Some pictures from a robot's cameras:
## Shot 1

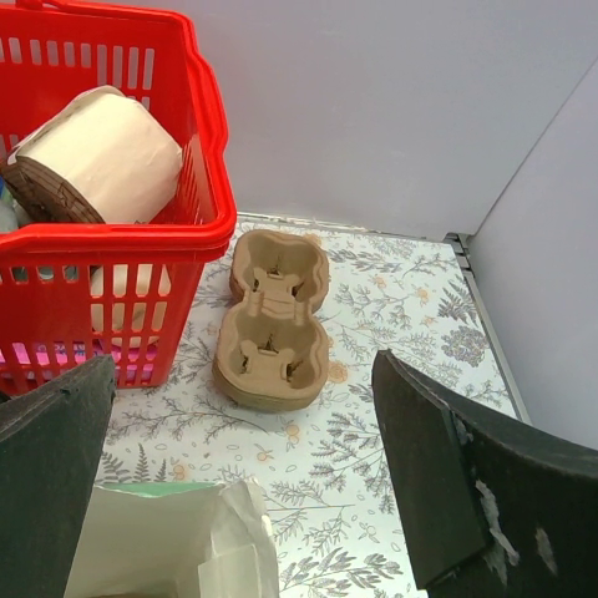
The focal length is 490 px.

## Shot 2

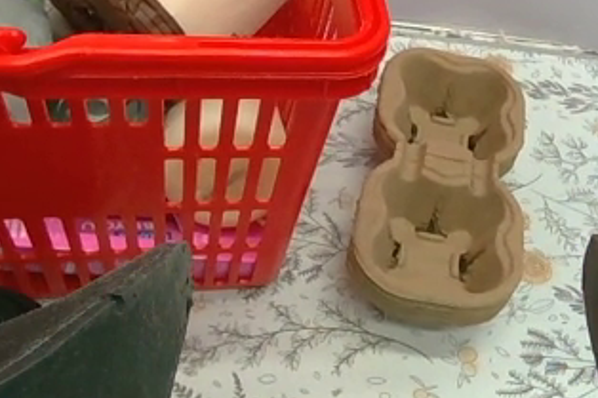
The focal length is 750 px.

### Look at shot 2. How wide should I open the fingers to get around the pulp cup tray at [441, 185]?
The breadth of the pulp cup tray at [441, 185] is about 9.9 centimeters.

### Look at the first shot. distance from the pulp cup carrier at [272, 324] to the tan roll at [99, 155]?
The straight-line distance between the pulp cup carrier at [272, 324] and the tan roll at [99, 155] is 23.0 centimeters.

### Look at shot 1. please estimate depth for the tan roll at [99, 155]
From where the picture was taken, the tan roll at [99, 155] is about 38.1 centimeters away.

